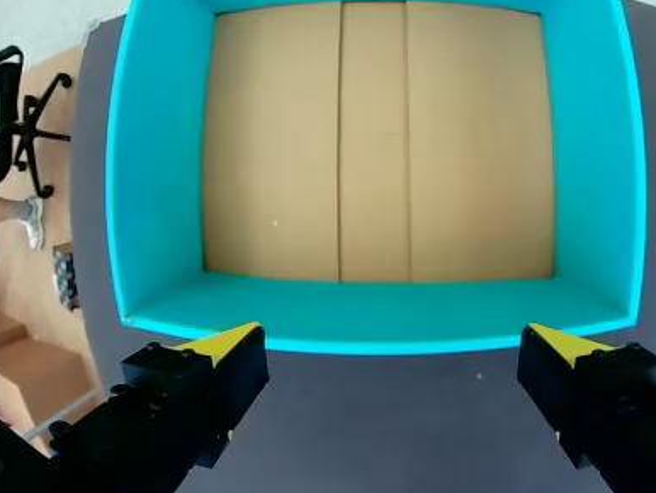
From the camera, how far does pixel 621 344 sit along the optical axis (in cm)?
30.7

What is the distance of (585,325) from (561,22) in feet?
0.864

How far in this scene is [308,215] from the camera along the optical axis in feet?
1.113

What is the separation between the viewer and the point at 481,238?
31.4 centimetres

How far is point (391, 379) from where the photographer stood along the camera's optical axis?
358 mm

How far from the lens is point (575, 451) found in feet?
0.196

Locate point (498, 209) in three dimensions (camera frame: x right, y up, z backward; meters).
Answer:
(0.158, 0.032, -0.307)

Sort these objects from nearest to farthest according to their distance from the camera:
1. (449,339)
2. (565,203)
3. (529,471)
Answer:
(449,339)
(565,203)
(529,471)

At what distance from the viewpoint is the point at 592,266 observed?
0.232 m

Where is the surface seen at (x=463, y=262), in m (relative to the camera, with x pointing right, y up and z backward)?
(0.125, -0.017, -0.320)

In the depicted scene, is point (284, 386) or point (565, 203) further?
point (284, 386)

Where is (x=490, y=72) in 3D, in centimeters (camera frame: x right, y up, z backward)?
(15.1, 16.5, -28.7)

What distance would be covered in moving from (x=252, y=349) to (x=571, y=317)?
8.22 inches

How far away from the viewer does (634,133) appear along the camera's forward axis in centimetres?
15.9

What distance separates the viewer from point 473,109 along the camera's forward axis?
29.7 cm

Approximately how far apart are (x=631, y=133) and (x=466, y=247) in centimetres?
18.3

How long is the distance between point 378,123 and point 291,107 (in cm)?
8.6

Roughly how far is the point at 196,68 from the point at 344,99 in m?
0.157

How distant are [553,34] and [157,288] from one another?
16.98 inches

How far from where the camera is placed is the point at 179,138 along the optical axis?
0.308 m

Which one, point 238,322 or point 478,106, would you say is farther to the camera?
point 478,106

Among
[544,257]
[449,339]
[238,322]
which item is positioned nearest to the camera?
[449,339]

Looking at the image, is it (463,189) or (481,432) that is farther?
(481,432)
